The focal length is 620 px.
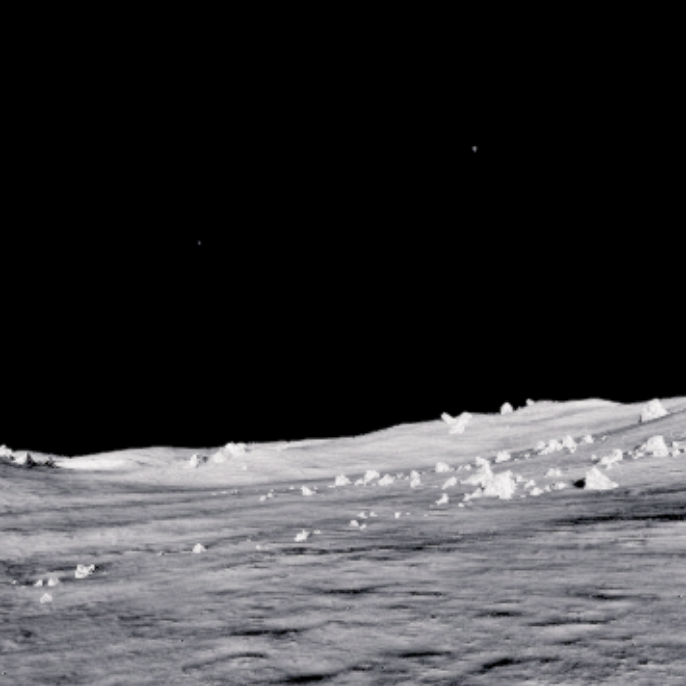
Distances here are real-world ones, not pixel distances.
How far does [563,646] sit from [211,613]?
798 centimetres

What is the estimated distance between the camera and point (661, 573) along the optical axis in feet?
40.2

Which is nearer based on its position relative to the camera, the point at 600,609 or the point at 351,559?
the point at 600,609

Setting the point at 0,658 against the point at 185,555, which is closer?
the point at 0,658

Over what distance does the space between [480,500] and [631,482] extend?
348 inches

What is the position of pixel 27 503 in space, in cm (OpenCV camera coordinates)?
(-3000, 1599, 5999)

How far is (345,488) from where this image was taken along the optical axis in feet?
176

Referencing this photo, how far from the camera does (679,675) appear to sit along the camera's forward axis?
6931mm

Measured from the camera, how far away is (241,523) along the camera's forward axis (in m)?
32.8

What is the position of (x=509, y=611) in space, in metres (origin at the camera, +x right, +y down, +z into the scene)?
(3.04, 4.95, 10.60)

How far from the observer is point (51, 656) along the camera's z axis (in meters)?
11.5

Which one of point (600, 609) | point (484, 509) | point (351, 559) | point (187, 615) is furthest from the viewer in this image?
point (484, 509)

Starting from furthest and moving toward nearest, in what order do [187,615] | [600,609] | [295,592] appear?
[295,592]
[187,615]
[600,609]

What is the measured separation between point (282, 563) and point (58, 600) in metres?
6.45

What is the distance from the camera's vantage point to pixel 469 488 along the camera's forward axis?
42445 millimetres

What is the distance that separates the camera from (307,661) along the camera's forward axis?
9147 mm

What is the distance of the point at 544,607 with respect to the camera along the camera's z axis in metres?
10.6

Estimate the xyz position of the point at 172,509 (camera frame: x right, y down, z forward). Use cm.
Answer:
(-1249, 1274, 4558)

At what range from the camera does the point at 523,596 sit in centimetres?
1159

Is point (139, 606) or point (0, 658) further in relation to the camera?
point (139, 606)

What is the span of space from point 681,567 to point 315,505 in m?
29.9

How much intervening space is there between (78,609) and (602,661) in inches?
536

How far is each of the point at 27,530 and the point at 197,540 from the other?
16.0 metres
